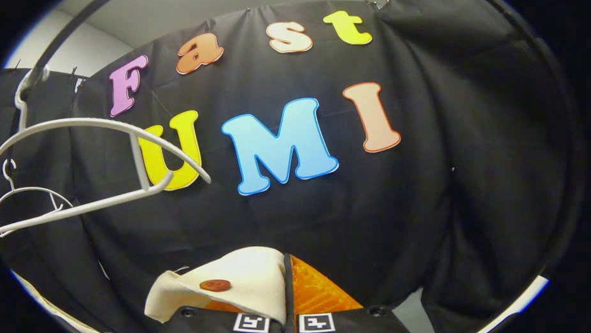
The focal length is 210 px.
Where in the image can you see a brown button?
(215, 285)

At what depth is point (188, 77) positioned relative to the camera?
0.677 metres

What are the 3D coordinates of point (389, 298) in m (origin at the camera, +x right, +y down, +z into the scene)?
(0.516, 0.787, 0.779)

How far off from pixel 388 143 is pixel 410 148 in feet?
0.341

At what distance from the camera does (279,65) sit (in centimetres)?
69.7

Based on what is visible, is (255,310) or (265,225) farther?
(265,225)

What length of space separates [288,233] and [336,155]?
1.134ft

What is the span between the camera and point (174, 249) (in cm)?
62.4

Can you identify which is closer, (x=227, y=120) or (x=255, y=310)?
(x=255, y=310)

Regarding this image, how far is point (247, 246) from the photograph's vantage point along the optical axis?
658mm

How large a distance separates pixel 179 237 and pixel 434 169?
1042mm

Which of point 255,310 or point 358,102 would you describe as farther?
point 358,102

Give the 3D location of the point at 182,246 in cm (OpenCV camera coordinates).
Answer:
(-42.2, 34.3, 62.9)

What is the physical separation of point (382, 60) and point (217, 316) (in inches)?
38.36

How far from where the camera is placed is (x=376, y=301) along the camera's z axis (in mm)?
771

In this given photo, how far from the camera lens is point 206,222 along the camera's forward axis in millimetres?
646

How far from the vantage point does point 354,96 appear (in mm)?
698

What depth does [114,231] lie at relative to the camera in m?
0.562
